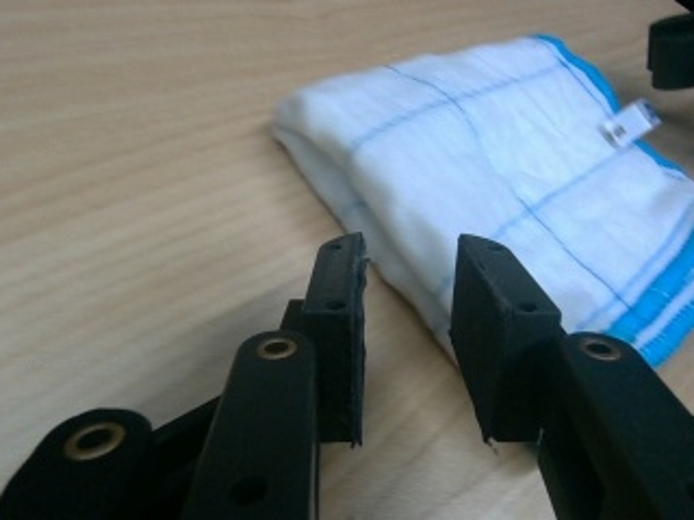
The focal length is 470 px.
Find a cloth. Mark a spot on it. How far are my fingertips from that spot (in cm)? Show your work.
Where the fingertips would meet: at (406, 291), depth: about 11.4 cm
Cloth: at (447, 146), depth: about 15.2 cm
Forward = object depth - fingertip depth = 15.2 - 11.4 = 3.8 cm
Right of the fingertips: about 1.7 cm
Down from the fingertips: about -4.4 cm
Distance = sqrt(forward^2 + right^2 + down^2) = sqrt(3.8^2 + 1.7^2 + (-4.4)^2) = 6.1 cm
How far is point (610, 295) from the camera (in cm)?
14.8
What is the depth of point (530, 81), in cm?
18.8
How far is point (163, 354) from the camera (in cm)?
11.2
